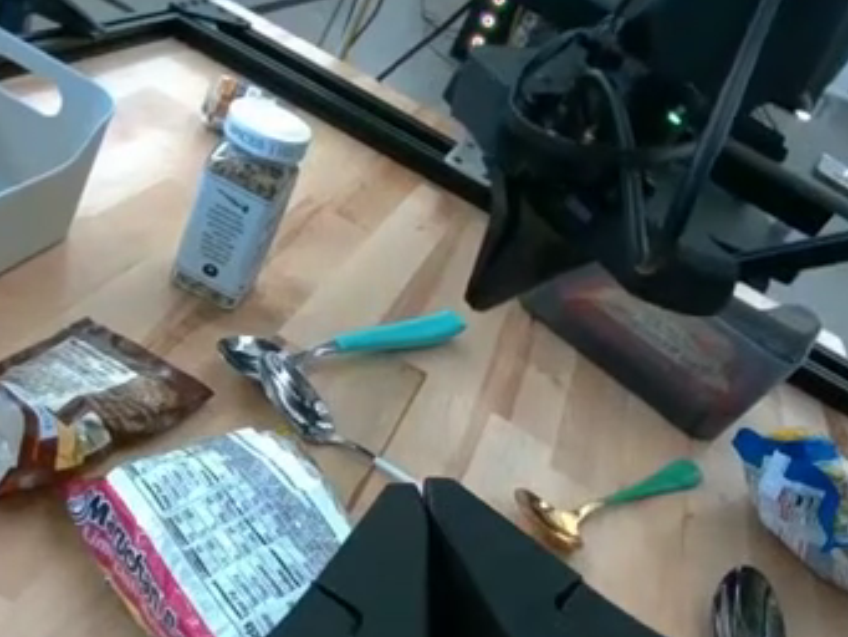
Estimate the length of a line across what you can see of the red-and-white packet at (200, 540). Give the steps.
Actual size ≈ 8.1 cm
Endpoints: (122, 596), (311, 463)
Apparent size = sqrt((311 - 122)^2 + (596 - 463)^2) = 231 px
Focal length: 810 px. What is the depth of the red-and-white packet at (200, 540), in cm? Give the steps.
Distance from the camera = focal length * actual size / apparent size = 810 * 8.1 / 231 = 28.4 cm
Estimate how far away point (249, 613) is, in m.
0.256
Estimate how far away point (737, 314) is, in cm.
53.8
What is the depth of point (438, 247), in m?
0.629
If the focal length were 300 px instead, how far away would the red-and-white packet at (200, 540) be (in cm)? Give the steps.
Distance from the camera = focal length * actual size / apparent size = 300 * 8.1 / 231 = 10.5 cm
